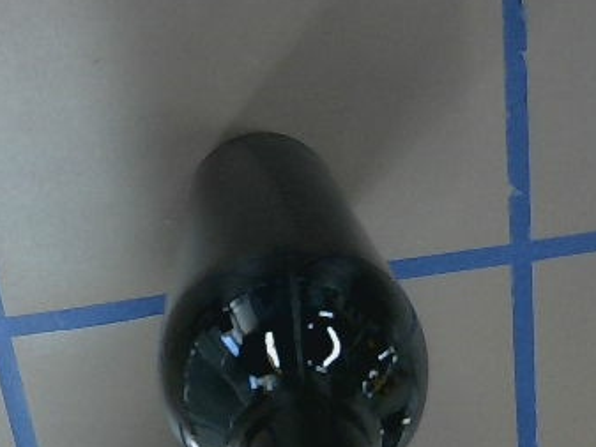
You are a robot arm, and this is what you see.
> Please estimate how far the point at x=101, y=142 lies from the point at x=71, y=292. Use millimeters. Just the number.
71
> Taking the point at x=312, y=212 as the closer one, how much farther is the point at x=71, y=292 in millimeters? Just the number.
112
> Along the viewing direction, how far away is the point at x=416, y=285 in millimeters? Just the number.
378
